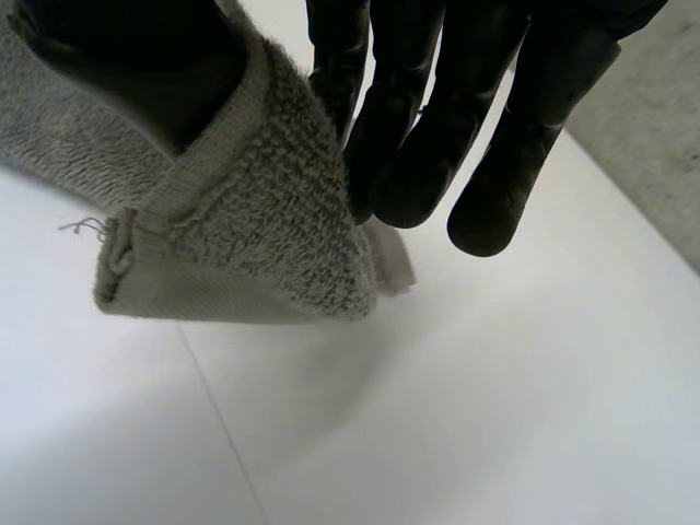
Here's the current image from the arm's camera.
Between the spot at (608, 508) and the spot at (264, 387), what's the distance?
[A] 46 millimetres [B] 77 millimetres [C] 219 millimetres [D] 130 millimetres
C

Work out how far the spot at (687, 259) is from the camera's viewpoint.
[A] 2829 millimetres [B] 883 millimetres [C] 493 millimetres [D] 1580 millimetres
C

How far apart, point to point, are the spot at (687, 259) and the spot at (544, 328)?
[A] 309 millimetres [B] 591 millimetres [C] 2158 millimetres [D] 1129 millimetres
A

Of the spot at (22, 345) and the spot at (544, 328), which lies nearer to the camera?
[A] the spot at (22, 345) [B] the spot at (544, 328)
A

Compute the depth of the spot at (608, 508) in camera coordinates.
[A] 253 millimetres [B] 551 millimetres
A

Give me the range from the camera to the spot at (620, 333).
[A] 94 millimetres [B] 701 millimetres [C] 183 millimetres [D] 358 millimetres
D

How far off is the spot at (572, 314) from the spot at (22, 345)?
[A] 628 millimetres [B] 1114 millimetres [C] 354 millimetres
C

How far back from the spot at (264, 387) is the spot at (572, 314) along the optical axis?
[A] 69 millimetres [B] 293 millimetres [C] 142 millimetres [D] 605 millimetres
C

